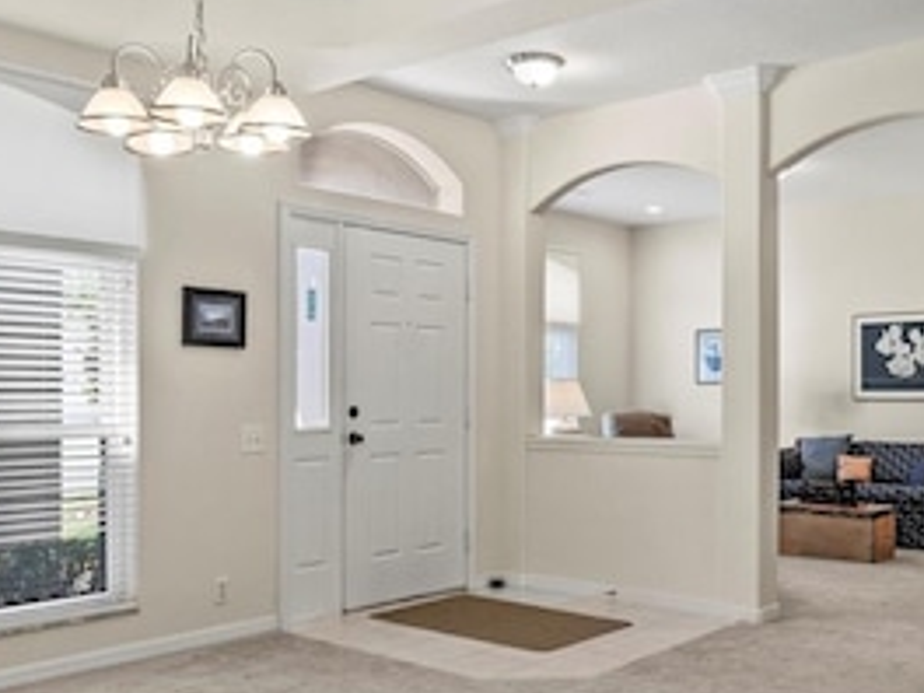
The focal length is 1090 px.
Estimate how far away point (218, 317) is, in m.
5.113
